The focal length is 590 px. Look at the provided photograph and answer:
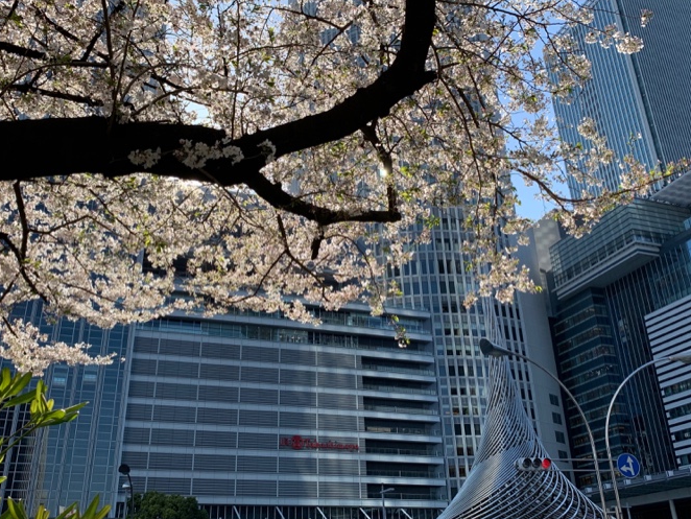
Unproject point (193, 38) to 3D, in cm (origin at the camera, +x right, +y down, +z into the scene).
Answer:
(-226, -329, 866)

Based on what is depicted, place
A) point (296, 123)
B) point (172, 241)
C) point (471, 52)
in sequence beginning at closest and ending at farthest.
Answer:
point (296, 123) → point (471, 52) → point (172, 241)

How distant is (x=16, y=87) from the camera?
287 inches

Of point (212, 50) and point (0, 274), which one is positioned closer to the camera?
point (212, 50)

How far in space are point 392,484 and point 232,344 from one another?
78.3 feet

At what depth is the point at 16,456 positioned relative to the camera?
172 feet

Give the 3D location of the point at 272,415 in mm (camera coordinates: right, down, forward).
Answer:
(-7892, 16898, 63662)

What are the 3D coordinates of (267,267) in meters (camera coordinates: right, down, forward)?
(-1.46, 0.16, 10.97)

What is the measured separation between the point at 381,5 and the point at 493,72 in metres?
1.97

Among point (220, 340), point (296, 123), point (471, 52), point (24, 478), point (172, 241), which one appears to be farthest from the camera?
point (220, 340)

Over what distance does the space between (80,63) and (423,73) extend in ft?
12.9

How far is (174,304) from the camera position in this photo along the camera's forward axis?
15276 mm

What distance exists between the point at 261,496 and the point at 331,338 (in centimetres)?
1975

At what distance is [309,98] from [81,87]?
11.3ft

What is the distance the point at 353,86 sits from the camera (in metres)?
9.25

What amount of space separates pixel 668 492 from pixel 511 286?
239 feet

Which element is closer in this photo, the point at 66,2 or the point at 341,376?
the point at 66,2

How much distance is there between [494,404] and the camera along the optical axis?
133 ft

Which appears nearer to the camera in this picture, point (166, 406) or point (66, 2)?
point (66, 2)

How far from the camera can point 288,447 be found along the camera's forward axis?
62799 millimetres

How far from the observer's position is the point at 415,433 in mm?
70480

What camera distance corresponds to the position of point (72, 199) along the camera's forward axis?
31.2ft

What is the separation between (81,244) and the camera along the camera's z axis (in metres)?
10.3
